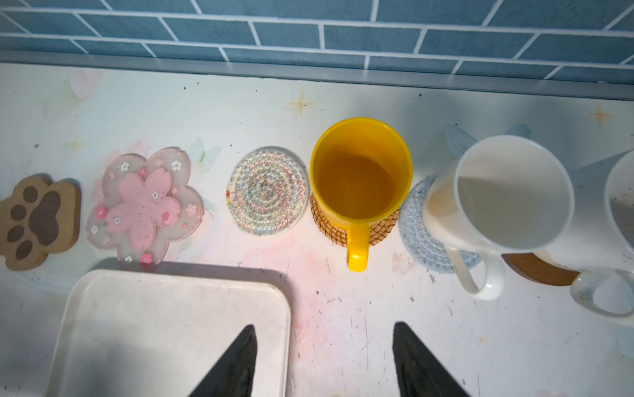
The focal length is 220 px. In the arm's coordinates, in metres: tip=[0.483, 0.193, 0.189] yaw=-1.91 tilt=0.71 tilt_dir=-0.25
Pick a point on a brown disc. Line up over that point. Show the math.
Brown disc: at (532, 271)
Going straight down, the gripper lands at: (331, 290)
Error right in the image ≈ 0.217 m
Error up in the image ≈ 0.019 m
Image right, in the arm's axes = (cos(yaw), sin(yaw)) = (cos(-1.91), sin(-1.91)) = (-0.333, -0.943)
Image up, in the arm's axes = (-sin(yaw), cos(yaw)) = (0.943, -0.333)
Move = error right * image right + error up * image up = 0.217 * (-0.333, -0.943) + 0.019 * (0.943, -0.333) = (-0.054, -0.211) m
New position = tip + move = (0.483, 0.193) + (-0.054, -0.211) = (0.429, -0.018) m
Distance to move = sqrt((-0.054)^2 + (-0.211)^2) = 0.218 m
Already lined up (within 0.02 m)? 0.218 >= 0.02, so no
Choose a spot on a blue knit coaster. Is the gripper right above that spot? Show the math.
Blue knit coaster: at (418, 233)
Going straight down, the gripper lands at: (331, 290)
Error right in the image ≈ 0.103 m
Error up in the image ≈ 0.059 m
Image right, in the arm's axes = (cos(yaw), sin(yaw)) = (cos(-1.91), sin(-1.91)) = (-0.333, -0.943)
Image up, in the arm's axes = (-sin(yaw), cos(yaw)) = (0.943, -0.333)
Move = error right * image right + error up * image up = 0.103 * (-0.333, -0.943) + 0.059 * (0.943, -0.333) = (0.021, -0.117) m
New position = tip + move = (0.483, 0.193) + (0.021, -0.117) = (0.504, 0.076) m
Distance to move = sqrt(0.021^2 + (-0.117)^2) = 0.119 m
Lined up (within 0.02 m)? 0.119 >= 0.02, so no
